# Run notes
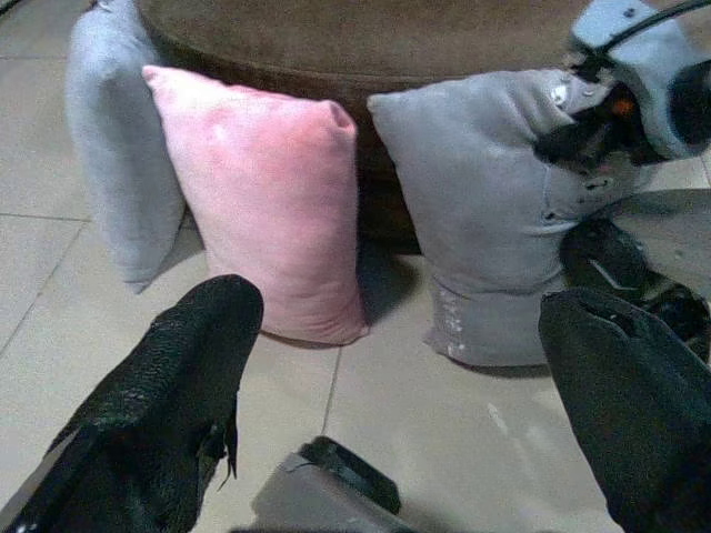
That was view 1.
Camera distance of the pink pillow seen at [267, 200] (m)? 0.46
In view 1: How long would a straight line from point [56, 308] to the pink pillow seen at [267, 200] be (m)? 0.52
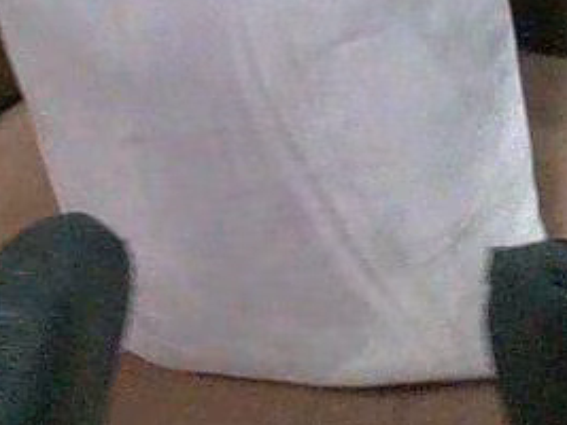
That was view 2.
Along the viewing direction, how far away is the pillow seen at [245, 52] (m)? 0.32
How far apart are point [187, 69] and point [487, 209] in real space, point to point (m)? 0.14
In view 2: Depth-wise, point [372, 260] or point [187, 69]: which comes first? point [187, 69]
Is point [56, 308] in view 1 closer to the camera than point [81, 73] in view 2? nope
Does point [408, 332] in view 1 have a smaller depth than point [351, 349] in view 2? nope
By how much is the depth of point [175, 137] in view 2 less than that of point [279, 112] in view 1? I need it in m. 0.08
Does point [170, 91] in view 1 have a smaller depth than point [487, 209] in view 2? nope
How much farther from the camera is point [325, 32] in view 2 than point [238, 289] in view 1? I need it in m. 0.23
